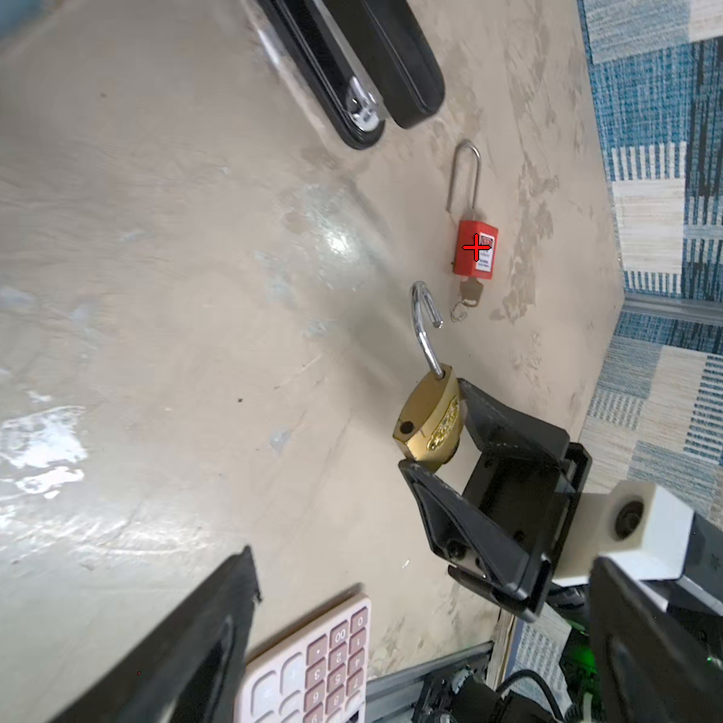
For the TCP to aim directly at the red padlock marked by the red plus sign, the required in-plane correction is 2.1 inches right and 0.1 inches up.
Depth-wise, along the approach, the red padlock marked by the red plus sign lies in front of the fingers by 11.6 inches.
